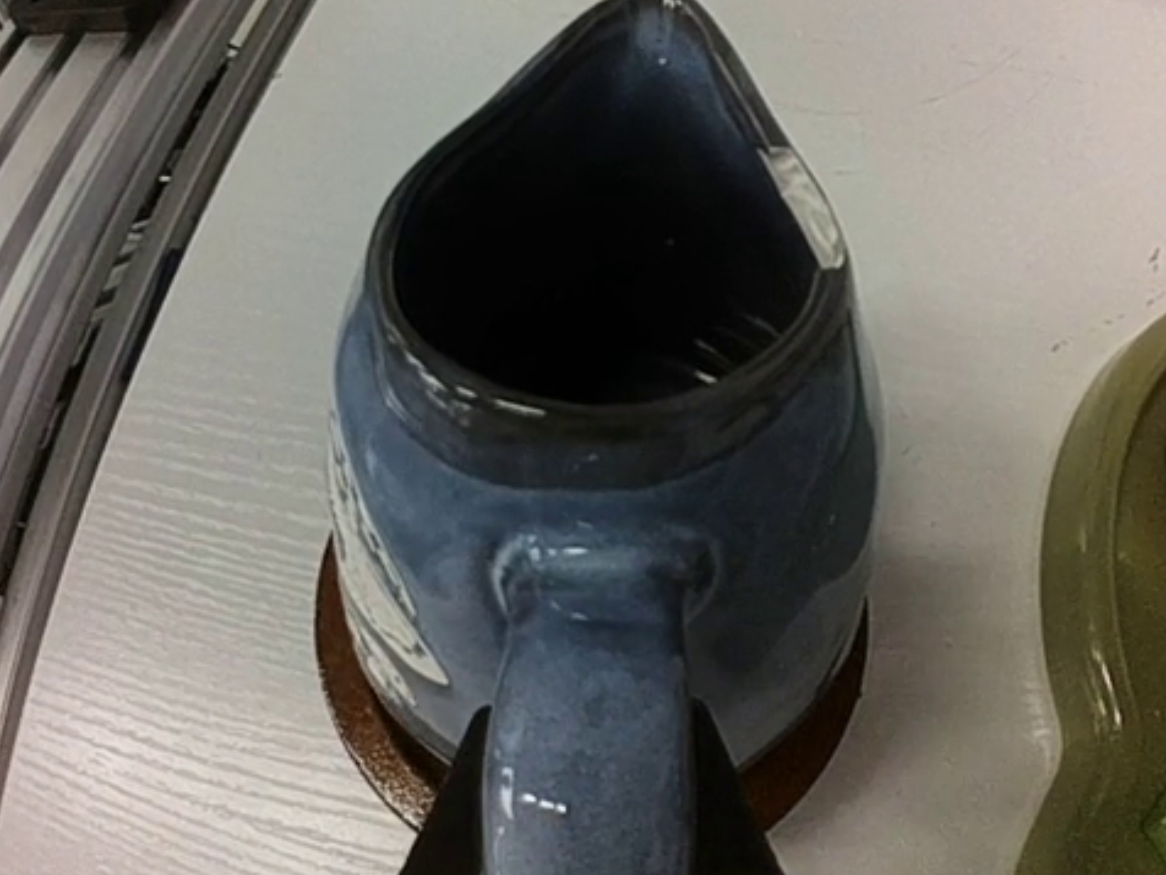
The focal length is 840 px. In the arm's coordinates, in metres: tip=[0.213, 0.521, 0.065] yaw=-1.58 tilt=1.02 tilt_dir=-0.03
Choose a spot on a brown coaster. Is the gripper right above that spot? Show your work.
Brown coaster: at (400, 768)
Where the gripper would land: (592, 744)
Error right in the image ~ -0.035 m
Error up in the image ~ -0.002 m
Image right, in the arm's axes = (cos(yaw), sin(yaw)) = (cos(-1.58), sin(-1.58)) = (-0.009, -1.000)
Image up, in the arm's axes = (-sin(yaw), cos(yaw)) = (1.000, -0.009)
Move = error right * image right + error up * image up = -0.035 * (-0.009, -1.000) + (-0.002) * (1.000, -0.009) = (-0.002, 0.035) m
New position = tip + move = (0.213, 0.521) + (-0.002, 0.035) = (0.211, 0.556) m
Distance to move = sqrt((-0.002)**2 + 0.035**2) = 0.035 m
Lined up (within 0.02 m)? 0.035 >= 0.02, so no
